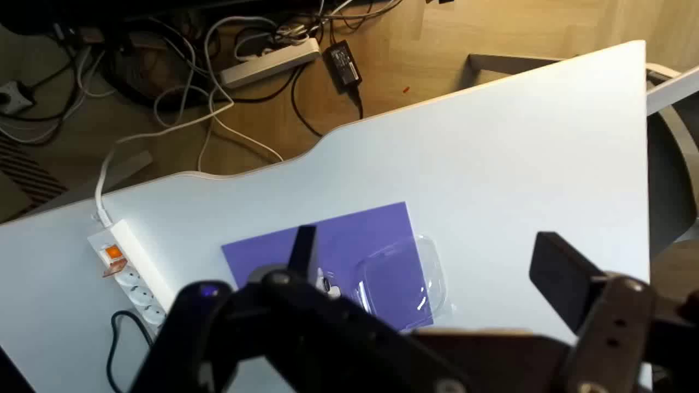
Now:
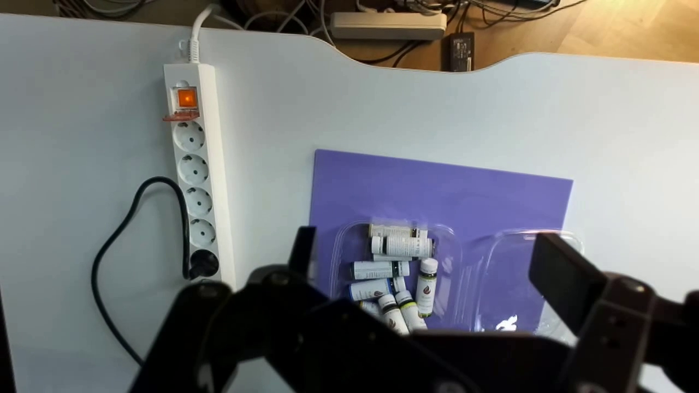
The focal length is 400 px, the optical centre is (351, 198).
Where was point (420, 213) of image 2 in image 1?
hidden
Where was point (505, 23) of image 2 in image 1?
[369, 20]
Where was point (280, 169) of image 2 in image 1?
[203, 267]
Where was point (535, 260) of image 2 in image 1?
on the gripper
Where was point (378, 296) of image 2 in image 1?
hidden
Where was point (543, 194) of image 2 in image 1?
[389, 218]
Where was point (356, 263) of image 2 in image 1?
hidden
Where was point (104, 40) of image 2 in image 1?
[39, 230]
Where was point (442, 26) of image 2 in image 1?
[315, 49]
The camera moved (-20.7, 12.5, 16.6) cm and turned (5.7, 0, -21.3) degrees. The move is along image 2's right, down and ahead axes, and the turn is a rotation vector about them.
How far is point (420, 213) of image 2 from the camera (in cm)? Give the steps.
Same point in image 1: hidden, so can't triangulate
Depth by eye ~ 52.6 cm
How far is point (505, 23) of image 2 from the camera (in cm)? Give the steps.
Same point in image 1: (369, 20)
Lens distortion: small
Without the rotation = (369, 20) rotated by (-5.7, 0, 21.3) degrees = (422, 83)
Parallax in x = 422 - 505 = -83 px
Pixels from centre = 422 - 351 = 71 px
Depth = (focal length * move right - pixels from centre * move ahead) / parallax = (400 * (-20.7) - 71 * 16.6) / (-83) = (-8280 - 1178.6) / (-83) = -9458.6 / (-83) = 114.0 cm
